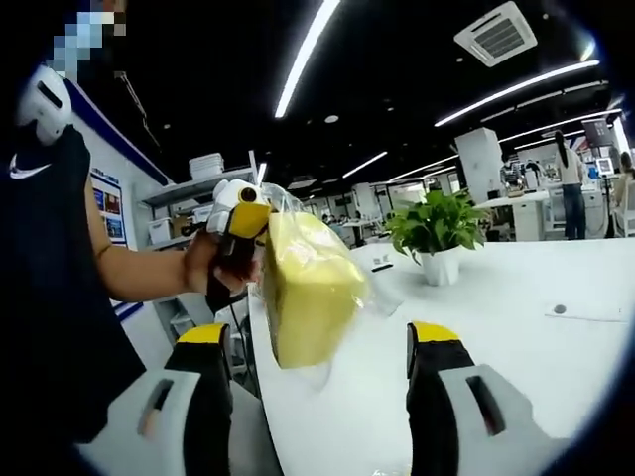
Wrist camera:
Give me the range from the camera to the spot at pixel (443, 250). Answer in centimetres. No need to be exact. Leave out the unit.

59

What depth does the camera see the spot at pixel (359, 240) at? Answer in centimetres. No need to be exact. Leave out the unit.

583

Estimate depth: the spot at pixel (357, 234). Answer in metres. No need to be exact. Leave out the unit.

5.97

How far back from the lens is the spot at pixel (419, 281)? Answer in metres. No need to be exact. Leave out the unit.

0.73

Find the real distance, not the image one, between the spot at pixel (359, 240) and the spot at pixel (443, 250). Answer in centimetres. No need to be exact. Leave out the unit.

529

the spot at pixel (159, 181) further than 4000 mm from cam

no

